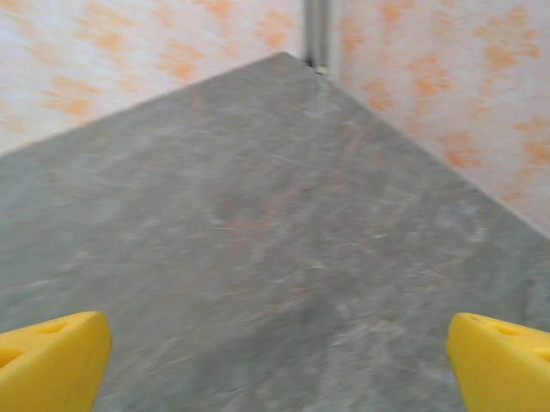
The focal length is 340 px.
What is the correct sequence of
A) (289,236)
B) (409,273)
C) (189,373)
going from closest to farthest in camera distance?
(189,373)
(409,273)
(289,236)

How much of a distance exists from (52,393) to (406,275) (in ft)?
0.79

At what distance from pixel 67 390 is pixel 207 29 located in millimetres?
456

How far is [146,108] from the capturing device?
44.3 centimetres

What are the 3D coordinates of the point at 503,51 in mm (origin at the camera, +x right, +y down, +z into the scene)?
(194, -131, 287)

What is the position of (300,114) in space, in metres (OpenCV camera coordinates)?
(0.026, -0.107, 0.406)

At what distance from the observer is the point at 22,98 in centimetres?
38.6

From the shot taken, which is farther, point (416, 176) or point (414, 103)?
point (414, 103)

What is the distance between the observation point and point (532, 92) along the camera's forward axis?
27.8cm

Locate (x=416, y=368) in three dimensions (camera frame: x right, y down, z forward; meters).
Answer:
(0.089, 0.107, 0.216)

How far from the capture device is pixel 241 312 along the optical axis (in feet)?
0.82

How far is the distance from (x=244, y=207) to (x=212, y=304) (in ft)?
0.32

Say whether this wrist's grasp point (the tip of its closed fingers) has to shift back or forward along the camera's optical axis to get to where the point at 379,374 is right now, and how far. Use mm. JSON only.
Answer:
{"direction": "forward", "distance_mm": 122}

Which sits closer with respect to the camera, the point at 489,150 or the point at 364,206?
the point at 364,206

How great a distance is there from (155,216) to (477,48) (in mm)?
338

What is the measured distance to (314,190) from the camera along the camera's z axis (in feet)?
1.06

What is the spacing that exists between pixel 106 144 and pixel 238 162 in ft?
0.56

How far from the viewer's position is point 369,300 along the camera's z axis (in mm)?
248

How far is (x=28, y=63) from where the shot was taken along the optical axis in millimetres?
368

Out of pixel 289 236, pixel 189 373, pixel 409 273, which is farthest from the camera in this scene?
pixel 289 236

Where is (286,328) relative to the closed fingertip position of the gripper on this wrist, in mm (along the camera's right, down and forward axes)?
(5, 55, 147)

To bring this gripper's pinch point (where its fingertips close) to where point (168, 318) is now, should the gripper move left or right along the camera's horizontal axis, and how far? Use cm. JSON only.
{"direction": "left", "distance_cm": 8.4}

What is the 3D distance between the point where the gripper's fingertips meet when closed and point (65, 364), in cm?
5.2

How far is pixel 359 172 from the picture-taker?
33.4 centimetres

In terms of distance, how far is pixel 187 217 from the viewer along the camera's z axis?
0.32 m

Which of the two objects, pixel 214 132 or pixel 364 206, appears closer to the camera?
pixel 364 206

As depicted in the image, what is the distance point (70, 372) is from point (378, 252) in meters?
0.24
